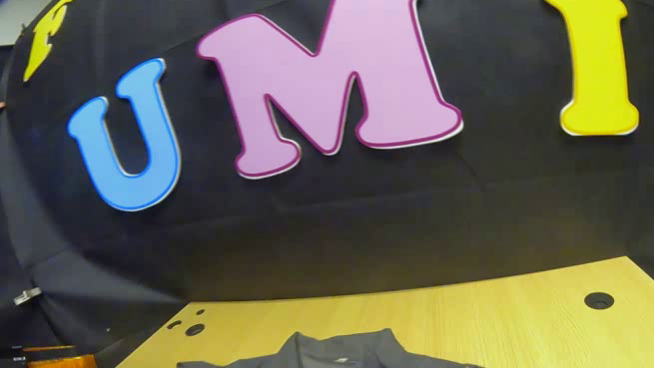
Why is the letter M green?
It isn't green; the M is pinkish purple.
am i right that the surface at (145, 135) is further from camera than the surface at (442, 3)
yep
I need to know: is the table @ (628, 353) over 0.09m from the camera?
yep
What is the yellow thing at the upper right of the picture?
A yellow letter I
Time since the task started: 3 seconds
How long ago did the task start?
3 seconds
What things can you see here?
Colourful letters, a black cloth backdrop, a wooden table and a dark collared garment
